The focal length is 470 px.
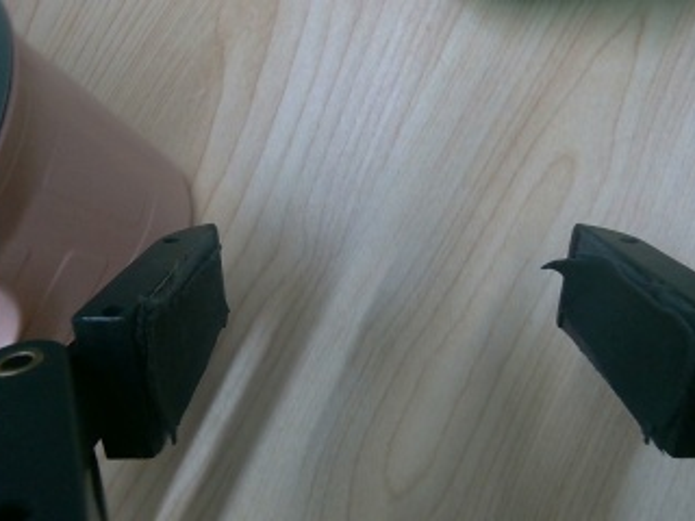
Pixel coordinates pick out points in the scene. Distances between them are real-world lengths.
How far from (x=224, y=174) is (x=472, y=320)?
0.09 m

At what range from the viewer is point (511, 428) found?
123 millimetres

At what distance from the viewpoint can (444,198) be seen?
13.9 cm

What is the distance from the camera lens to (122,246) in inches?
5.01

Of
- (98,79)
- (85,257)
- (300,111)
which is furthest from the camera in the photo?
(98,79)

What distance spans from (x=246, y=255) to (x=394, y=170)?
5.4 cm

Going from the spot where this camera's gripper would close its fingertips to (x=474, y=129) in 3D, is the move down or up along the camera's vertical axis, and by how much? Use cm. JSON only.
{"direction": "up", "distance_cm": 4.7}

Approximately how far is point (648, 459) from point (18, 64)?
0.534 ft

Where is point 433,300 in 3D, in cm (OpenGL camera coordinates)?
(2.5, -1.1, -13.4)

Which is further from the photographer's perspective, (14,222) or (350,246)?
(350,246)

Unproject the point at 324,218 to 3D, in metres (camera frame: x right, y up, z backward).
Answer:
(-0.007, 0.013, -0.148)

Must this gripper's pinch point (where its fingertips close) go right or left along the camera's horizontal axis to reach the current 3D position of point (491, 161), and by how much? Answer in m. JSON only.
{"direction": "right", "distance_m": 0.030}

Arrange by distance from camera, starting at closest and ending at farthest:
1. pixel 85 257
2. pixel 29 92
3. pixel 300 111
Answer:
pixel 29 92 → pixel 85 257 → pixel 300 111

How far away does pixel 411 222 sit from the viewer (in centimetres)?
14.0

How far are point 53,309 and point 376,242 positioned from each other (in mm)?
85

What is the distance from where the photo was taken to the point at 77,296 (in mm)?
118

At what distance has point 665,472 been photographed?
0.11 metres

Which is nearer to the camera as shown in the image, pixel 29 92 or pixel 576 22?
pixel 29 92

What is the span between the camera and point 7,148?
0.292ft

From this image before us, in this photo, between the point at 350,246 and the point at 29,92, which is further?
the point at 350,246

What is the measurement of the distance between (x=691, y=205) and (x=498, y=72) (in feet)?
0.21

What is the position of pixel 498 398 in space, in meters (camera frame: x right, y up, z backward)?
(0.040, -0.037, -0.125)

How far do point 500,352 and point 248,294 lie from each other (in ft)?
0.25

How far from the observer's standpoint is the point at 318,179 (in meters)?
0.15

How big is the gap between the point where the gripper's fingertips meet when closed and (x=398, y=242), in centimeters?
3.0

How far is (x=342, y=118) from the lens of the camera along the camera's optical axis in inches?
6.04

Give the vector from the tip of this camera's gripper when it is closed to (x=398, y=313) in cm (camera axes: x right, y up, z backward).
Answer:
(0.2, -0.8, -2.3)
